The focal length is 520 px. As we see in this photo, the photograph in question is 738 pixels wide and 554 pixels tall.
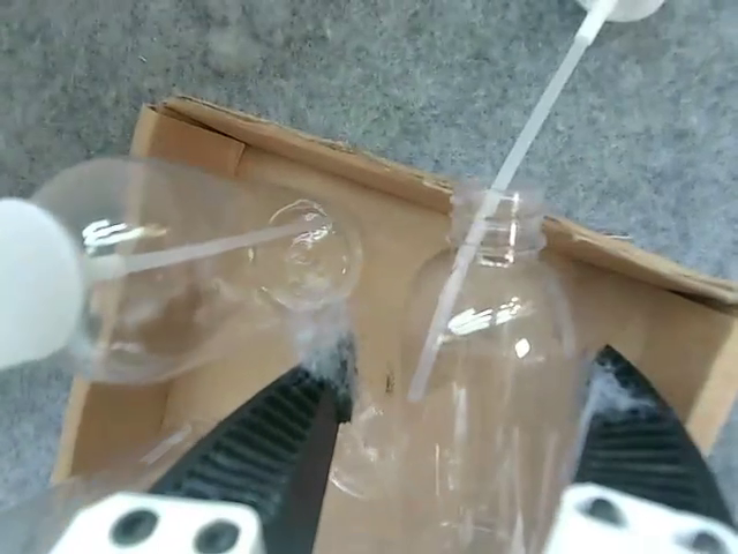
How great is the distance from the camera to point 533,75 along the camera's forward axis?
146 millimetres

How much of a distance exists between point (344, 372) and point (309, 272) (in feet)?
0.17

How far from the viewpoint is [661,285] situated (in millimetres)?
129

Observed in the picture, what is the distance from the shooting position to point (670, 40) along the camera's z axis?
13.5 centimetres

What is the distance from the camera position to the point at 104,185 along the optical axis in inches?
3.54

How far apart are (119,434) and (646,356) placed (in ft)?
0.52

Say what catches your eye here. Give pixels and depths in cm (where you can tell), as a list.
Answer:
- thin dip tube (507,173): 15.0 cm
- clear bottle (496,347)

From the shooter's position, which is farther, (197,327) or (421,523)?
(421,523)

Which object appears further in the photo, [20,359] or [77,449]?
[77,449]

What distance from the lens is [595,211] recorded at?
0.473 ft

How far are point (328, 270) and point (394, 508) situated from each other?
0.254 feet

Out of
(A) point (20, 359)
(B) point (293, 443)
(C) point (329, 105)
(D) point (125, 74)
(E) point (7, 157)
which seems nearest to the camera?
(A) point (20, 359)

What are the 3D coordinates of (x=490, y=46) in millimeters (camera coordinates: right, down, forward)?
(35, -65, 149)

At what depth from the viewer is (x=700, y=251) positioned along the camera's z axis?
0.449ft

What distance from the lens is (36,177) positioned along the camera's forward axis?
0.671ft

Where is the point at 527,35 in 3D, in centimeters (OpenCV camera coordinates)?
(4.4, -6.7, 14.5)

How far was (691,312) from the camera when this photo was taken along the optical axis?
4.68 inches

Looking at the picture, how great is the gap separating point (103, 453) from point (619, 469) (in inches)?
5.86
